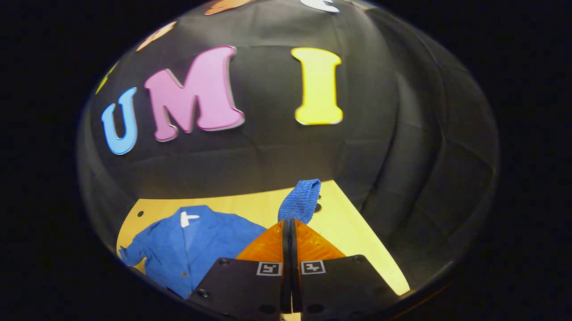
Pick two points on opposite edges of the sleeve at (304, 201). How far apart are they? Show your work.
Actual span ≈ 3.7 cm
Edge pixels: (286, 197), (316, 204)
Apparent span = √((316 - 286)² + (204 - 197)²) = 31 px
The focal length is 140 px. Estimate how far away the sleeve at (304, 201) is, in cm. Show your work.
Distance = focal length × actual span / apparent span = 140 × 3.7 / 31 = 16.7 cm
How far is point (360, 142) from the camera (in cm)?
53.9
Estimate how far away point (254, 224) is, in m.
0.43
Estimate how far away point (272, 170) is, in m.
0.55
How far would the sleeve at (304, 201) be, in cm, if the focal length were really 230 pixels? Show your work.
Distance = focal length × actual span / apparent span = 230 × 3.7 / 31 = 27.5 cm
